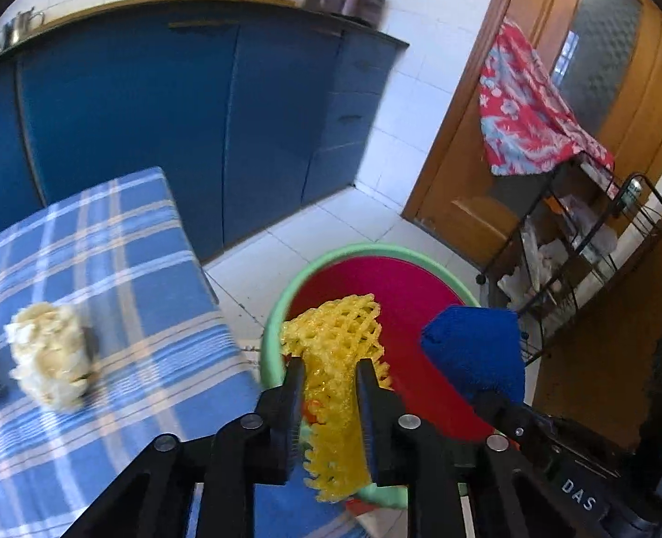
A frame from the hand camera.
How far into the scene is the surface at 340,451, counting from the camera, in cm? 10.0 centimetres.
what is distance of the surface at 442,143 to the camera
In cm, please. 104.9 centimetres.
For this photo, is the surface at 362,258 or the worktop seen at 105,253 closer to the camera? The worktop seen at 105,253.
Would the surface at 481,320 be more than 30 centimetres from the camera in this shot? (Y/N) N.
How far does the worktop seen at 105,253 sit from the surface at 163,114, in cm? 43.9 centimetres.
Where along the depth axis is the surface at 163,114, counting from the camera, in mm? 463 millimetres.
